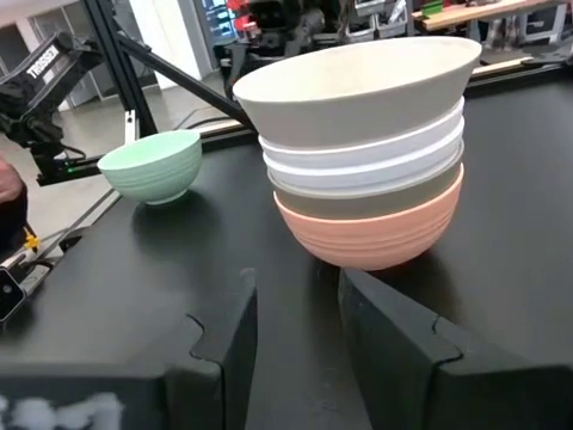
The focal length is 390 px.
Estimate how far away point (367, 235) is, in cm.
26.3
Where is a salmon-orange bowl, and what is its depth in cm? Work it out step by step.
Pixel: (369, 244)
Edge pixels: (295, 237), (454, 212)
Apparent size = √((454 − 295)² + (237 − 212)²) = 161 px
True size ≈ 11.5 cm
Depth = focal length × true size ÷ apparent size = 390 × 11.5 ÷ 161 = 27.9 cm
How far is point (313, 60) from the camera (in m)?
0.35
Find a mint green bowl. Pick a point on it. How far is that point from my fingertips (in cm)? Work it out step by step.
Where the fingertips would meet: at (297, 284), depth ≈ 10.9 cm
Mint green bowl: at (152, 167), depth ≈ 49.6 cm
Forward = object depth − fingertip depth = 49.6 − 10.9 = 38.7 cm
Right of the fingertips ≈ -14.8 cm
Down from the fingertips ≈ -8.3 cm
Straight-line distance = √(forward² + right² + down²) = √(38.7² + (-14.8)² + (-8.3)²) = 42.3 cm
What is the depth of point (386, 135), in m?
0.23
